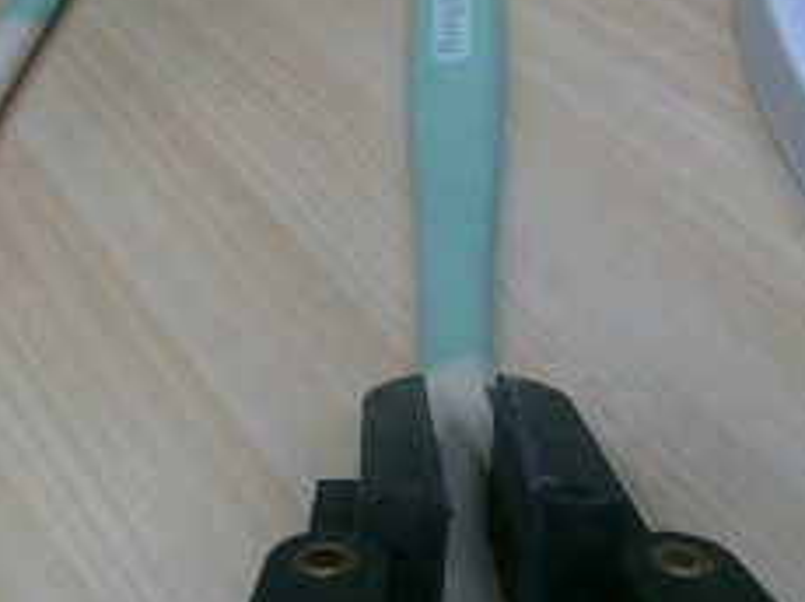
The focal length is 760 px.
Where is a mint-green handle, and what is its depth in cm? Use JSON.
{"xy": [474, 110], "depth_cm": 13.7}
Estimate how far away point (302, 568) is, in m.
0.068
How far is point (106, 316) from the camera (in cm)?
13.3
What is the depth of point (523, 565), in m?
0.077
